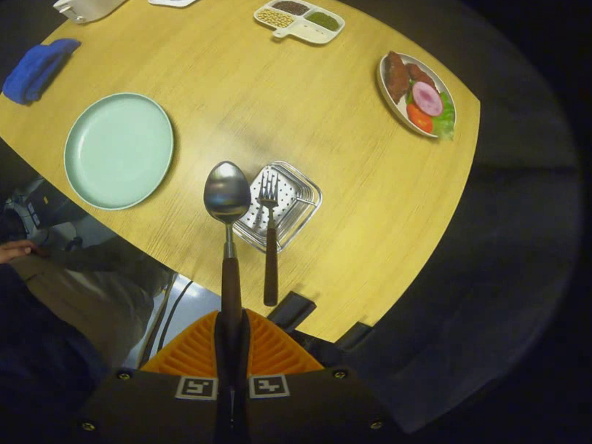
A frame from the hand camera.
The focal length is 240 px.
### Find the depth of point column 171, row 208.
320 mm.

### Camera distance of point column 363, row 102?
361 mm.

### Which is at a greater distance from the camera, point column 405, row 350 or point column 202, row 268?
Point column 405, row 350.

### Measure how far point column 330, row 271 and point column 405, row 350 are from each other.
339 mm.

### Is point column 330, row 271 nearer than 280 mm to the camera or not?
No.

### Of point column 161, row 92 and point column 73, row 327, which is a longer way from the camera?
Point column 161, row 92.

